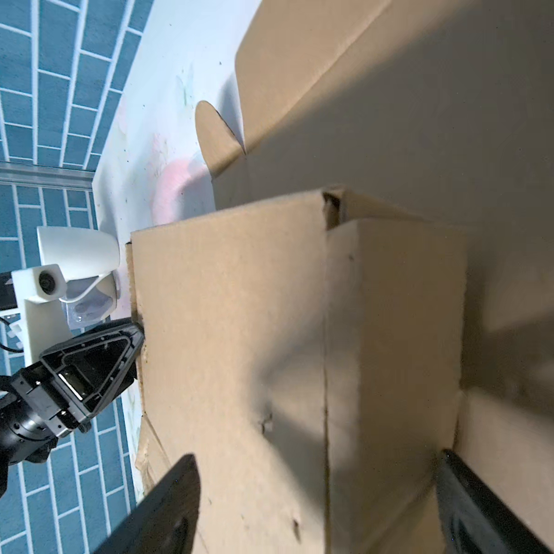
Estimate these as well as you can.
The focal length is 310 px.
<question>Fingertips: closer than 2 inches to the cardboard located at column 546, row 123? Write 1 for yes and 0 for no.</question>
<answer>0</answer>
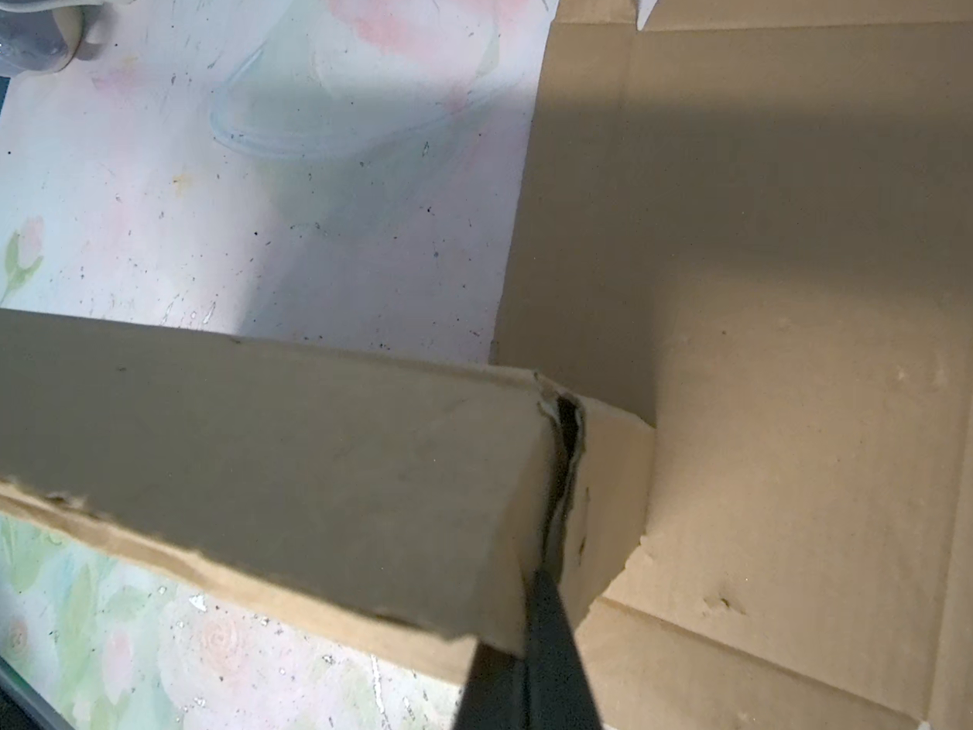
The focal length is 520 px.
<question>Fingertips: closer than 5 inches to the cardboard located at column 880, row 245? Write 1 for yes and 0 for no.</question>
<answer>0</answer>
